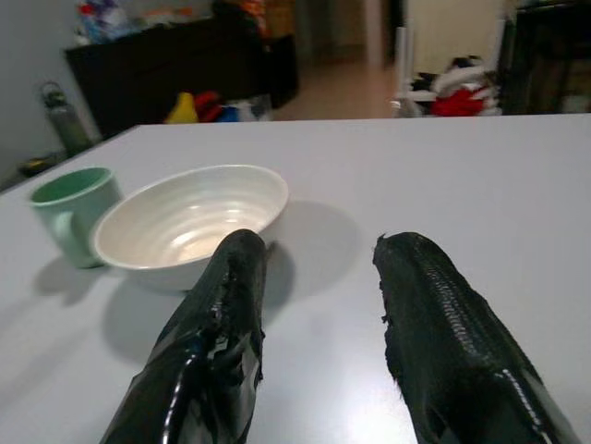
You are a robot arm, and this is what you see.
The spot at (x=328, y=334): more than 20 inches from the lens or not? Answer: nope
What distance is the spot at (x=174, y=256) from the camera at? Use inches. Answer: around 13.0 inches
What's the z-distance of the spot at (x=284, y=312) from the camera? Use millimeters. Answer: around 264 millimeters
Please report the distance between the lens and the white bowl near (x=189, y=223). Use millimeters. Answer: around 348 millimeters
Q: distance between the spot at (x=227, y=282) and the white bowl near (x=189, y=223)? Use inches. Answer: around 11.3 inches
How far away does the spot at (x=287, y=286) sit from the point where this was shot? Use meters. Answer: around 0.285 meters
